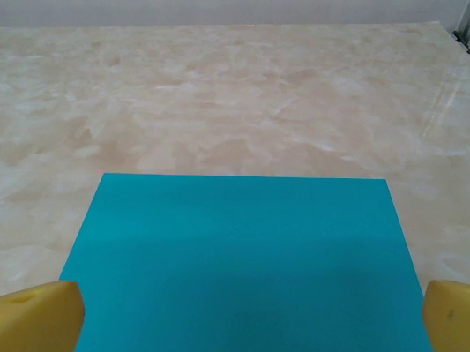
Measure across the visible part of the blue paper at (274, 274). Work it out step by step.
Real size: about 19.4 cm
Edges: (62, 274), (415, 274)
Apparent size = 415 - 62 = 353 px
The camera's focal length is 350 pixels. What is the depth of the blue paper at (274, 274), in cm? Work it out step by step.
Depth = focal length * real size / apparent size = 350 * 19.4 / 353 = 19.2 cm
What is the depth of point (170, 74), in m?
0.332
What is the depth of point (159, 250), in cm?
20.0
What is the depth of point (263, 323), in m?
0.171
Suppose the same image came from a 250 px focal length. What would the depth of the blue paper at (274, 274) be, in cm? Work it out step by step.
Depth = focal length * real size / apparent size = 250 * 19.4 / 353 = 13.7 cm
